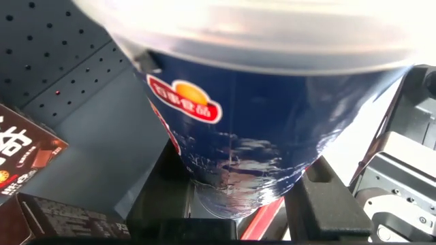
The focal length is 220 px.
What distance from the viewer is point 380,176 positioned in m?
0.407

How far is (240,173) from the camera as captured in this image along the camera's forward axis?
69 millimetres

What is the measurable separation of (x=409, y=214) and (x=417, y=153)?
111 millimetres

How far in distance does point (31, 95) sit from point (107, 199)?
16.1 centimetres

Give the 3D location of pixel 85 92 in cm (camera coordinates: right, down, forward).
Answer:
(-19.7, -4.9, 33.3)

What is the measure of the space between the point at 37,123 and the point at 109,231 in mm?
164

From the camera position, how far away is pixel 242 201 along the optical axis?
0.299 ft

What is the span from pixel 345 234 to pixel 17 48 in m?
0.332

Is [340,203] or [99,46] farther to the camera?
[99,46]

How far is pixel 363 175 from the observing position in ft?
1.352

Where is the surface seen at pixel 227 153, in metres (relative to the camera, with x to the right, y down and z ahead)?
(0.003, 0.008, 0.060)

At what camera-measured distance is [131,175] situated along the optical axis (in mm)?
297

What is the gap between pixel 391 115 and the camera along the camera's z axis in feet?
1.466

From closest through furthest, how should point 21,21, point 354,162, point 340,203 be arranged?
point 340,203 < point 21,21 < point 354,162

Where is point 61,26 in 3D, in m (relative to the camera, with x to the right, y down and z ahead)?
(-0.185, -0.117, 0.263)

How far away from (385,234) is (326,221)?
41.2 centimetres

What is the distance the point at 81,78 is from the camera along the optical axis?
12.42 inches

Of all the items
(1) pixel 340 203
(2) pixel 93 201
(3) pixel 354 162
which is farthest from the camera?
(3) pixel 354 162

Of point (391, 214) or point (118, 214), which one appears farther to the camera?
point (391, 214)

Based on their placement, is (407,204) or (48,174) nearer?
(48,174)

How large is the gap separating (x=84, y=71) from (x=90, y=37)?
0.049 metres

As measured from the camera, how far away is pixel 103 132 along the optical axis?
0.320m

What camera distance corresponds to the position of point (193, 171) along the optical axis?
3.08 inches
